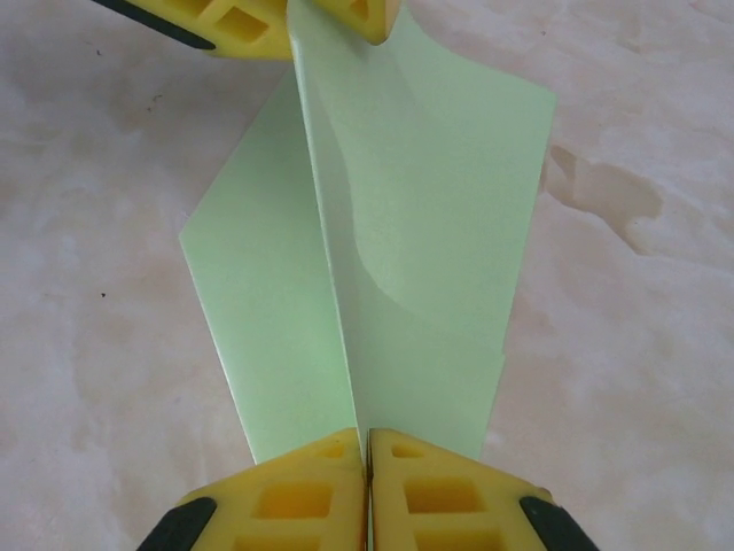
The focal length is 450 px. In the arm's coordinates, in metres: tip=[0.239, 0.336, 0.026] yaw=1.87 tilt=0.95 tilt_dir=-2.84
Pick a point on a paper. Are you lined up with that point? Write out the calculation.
Paper: at (250, 240)
Where the gripper would land if lowered straight down: (369, 461)
Gap right in the image ≈ -0.035 m
Gap up in the image ≈ 0.062 m
Image right, in the arm's axes = (cos(yaw), sin(yaw)) = (cos(1.87), sin(1.87)) = (-0.295, 0.956)
Image up, in the arm's axes = (-sin(yaw), cos(yaw)) = (-0.956, -0.295)
Move = gap right · image right + gap up · image up = -0.035 · (-0.295, 0.956) + 0.062 · (-0.956, -0.295) = (-0.049, -0.052) m
Goal = tip + move = (0.239, 0.336) + (-0.049, -0.052) = (0.190, 0.284) m
Distance to move = √((-0.049)² + (-0.052)²) = 0.071 m
Lined up (within 0.02 m)? 0.071 ≥ 0.02, so no
